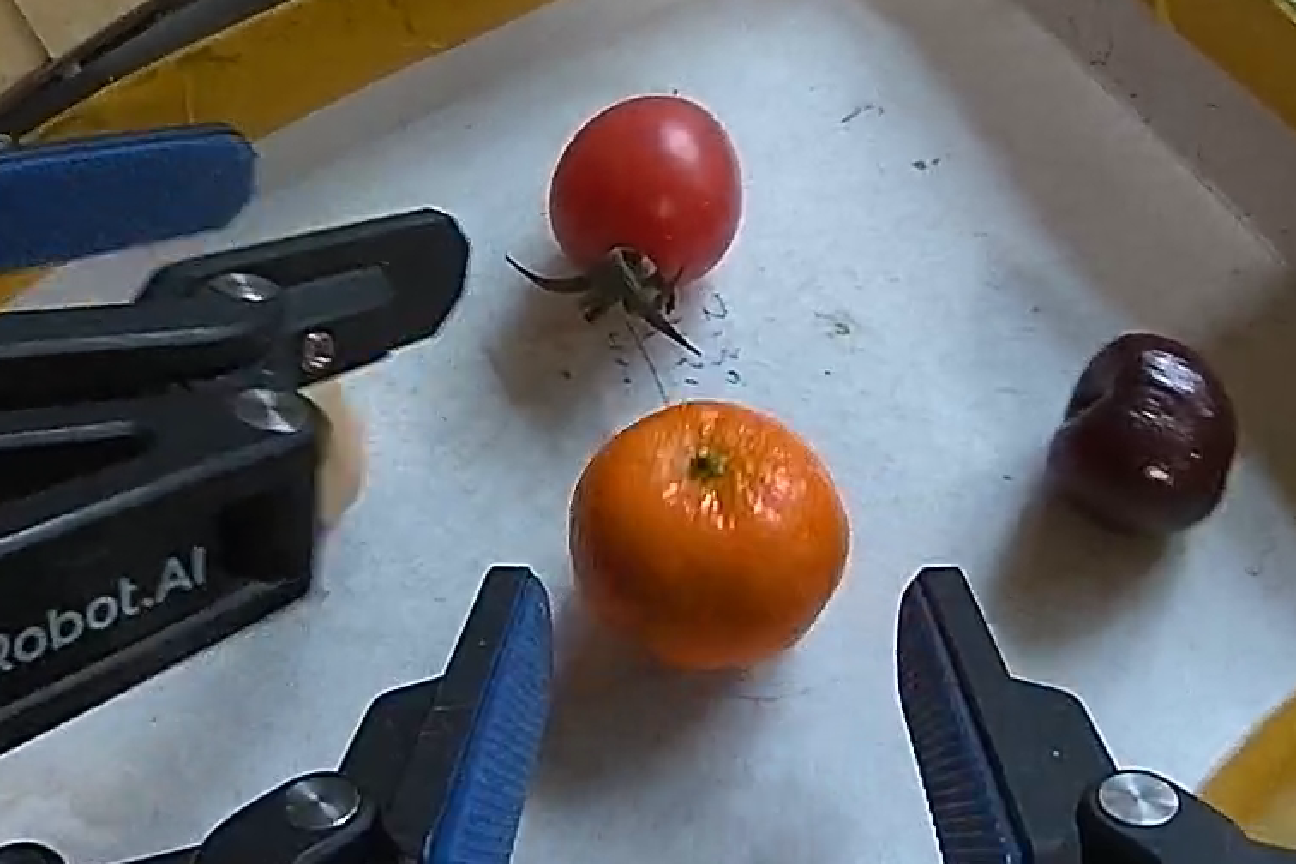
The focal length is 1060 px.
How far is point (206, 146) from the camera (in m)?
0.16
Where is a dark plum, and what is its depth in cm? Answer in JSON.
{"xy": [1142, 431], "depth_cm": 13.7}
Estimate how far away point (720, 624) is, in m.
0.12
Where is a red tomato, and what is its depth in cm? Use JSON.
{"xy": [647, 186], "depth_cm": 16.4}
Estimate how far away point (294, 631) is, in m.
0.15
